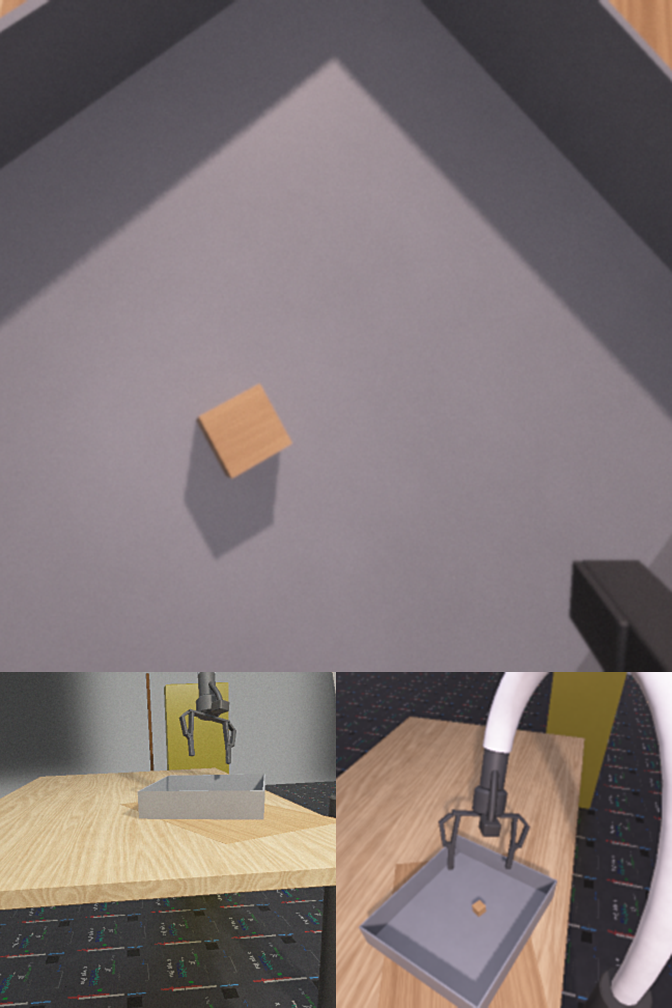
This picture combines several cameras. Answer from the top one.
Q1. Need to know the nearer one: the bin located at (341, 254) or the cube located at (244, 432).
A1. The cube.

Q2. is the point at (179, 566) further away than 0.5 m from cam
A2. No.

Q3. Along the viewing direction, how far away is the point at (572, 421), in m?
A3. 0.247 m.

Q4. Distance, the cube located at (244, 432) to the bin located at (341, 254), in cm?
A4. 7.8 cm.

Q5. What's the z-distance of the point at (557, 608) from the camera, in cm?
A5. 23.2 cm.

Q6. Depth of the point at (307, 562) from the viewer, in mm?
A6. 212 mm.

